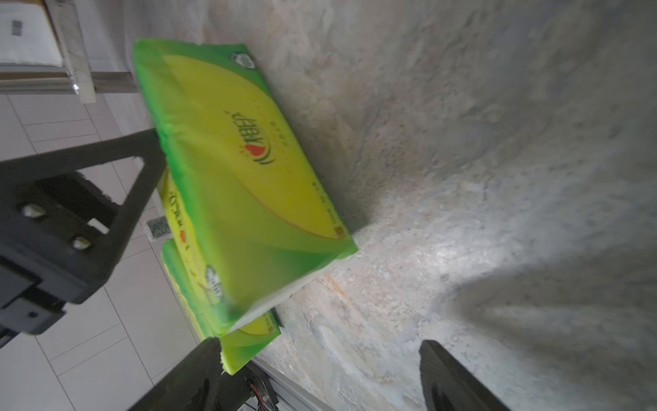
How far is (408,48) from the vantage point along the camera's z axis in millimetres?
83

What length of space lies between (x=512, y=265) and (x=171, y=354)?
0.821m

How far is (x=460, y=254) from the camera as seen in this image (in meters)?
0.092

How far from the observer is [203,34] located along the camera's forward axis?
169mm

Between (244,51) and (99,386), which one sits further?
(99,386)

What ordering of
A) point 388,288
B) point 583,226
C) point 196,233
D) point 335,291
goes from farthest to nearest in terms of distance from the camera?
point 335,291 → point 388,288 → point 196,233 → point 583,226

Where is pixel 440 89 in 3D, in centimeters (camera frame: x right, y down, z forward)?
(3.7, -3.6, 8.0)

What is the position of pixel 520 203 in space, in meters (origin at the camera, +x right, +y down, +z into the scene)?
(0.060, 0.000, 0.075)

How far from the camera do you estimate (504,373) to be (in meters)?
0.095

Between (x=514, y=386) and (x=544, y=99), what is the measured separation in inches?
3.96

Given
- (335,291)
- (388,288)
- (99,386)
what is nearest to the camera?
(388,288)

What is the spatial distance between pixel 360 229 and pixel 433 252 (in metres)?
0.038

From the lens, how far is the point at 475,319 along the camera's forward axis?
96mm

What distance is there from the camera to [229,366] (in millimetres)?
196

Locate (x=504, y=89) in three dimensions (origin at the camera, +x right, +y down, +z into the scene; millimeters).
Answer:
(50, -31, 70)

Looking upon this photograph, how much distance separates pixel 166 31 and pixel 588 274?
0.308 meters

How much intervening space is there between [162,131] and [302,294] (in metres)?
0.146

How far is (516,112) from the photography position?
70 mm

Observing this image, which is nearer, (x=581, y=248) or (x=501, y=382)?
(x=581, y=248)

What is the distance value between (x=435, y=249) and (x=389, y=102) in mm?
59

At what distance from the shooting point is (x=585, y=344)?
0.074m

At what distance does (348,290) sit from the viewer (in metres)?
0.148

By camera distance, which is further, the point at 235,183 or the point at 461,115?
the point at 235,183
